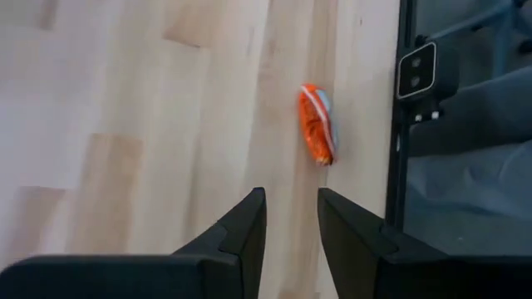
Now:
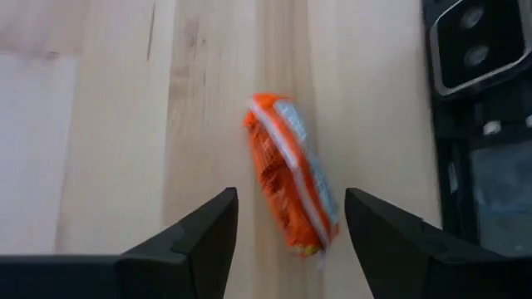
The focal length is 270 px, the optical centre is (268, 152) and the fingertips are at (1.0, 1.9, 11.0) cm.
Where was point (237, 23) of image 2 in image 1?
[296, 43]
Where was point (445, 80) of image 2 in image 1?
[400, 91]
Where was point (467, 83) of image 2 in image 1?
[408, 94]
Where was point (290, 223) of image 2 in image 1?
[318, 147]
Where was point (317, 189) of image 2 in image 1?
[332, 133]
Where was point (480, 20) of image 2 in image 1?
[419, 64]
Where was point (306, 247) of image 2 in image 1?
[324, 158]
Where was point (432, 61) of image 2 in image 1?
[397, 80]
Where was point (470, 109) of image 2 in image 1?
[415, 106]
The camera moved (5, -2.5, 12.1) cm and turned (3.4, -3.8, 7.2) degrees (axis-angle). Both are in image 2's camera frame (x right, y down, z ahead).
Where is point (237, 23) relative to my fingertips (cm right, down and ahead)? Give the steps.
Same point in image 1: (296, 43)
Lens distortion: small
Corrected for the turn = (296, 43) rotated by (-3.4, 3.8, -7.2) degrees = (301, 57)
Parallax in x = 301 - 237 = 64 px
Pixels from centre = 301 - 268 = 33 px
Depth = (focal length × move right - pixels from centre × move ahead) / parallax = (270 × 5 - 33 × 12.1) / 64 = (1350 - 399.3) / 64 = 950.7 / 64 = 14.9 cm
Right of the camera = (x - centre x) × depth / focal length = (237 - 268) × 14.9 / 270 = -1.7 cm
Down from the camera = (y - centre y) × depth / focal length = (23 - 152) × 14.9 / 270 = -7.1 cm
Offset = (right, down, depth) - fingertips = (-1.7, -7.1, 14.9) - (1.0, 1.9, 11.0) = (-2.7, -9.0, 3.9) cm
Between the fingers? no
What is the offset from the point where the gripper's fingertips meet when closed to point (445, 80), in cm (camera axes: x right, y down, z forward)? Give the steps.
Same point in image 1: (400, 91)
Lens distortion: small
Corrected for the turn = (400, 91) rotated by (-3.4, 3.8, -7.2) degrees = (413, 88)
Parallax in x = 413 - 445 = -32 px
Pixels from centre = 413 - 268 = 145 px
Depth = (focal length × move right - pixels from centre × move ahead) / parallax = (270 × 5 - 145 × 12.1) / (-32) = (1350 - 1754.5) / (-32) = -404.5 / (-32) = 12.6 cm
Right of the camera = (x - centre x) × depth / focal length = (445 - 268) × 12.6 / 270 = 8.3 cm
Down from the camera = (y - centre y) × depth / focal length = (80 - 152) × 12.6 / 270 = -3.4 cm
Offset = (right, down, depth) - fingertips = (8.3, -3.4, 12.6) - (1.0, 1.9, 11.0) = (7.3, -5.3, 1.6) cm
Between the fingers? no
